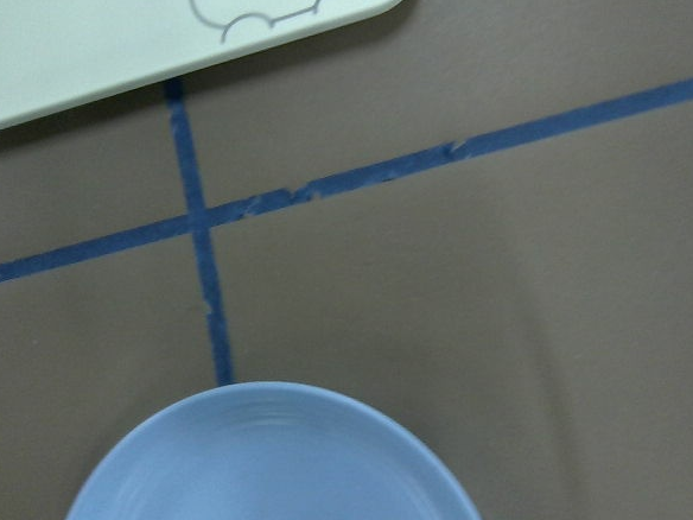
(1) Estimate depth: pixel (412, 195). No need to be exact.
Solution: 10 in or so.
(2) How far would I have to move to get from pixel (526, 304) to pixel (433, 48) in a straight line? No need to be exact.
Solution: I'd say 5 in.
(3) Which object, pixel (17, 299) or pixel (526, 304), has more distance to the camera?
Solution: I'd go with pixel (17, 299).
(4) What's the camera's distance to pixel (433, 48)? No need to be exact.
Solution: Pixel (433, 48) sits about 11 in away.
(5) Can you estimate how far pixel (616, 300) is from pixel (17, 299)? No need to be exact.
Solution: It comes to 12 in.
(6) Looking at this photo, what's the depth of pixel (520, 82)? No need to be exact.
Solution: 10 in or so.
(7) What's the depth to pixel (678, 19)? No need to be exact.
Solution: Depth: 10 in.
